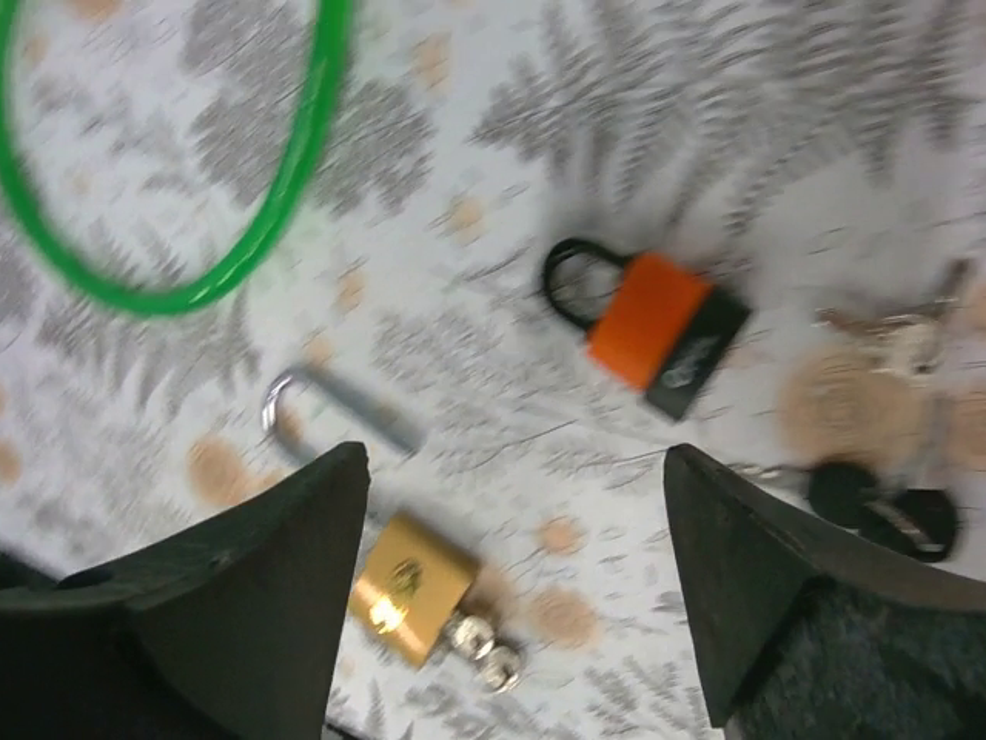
[request] Camera distance of the orange padlock? Reply in plain English.
[reply] Its depth is about 218 mm.
[request] How wide does the orange padlock measure? Reply in plain English.
[reply] About 41 mm.
[request] Length of the orange padlock? Reply in plain English.
[reply] It's about 71 mm long.
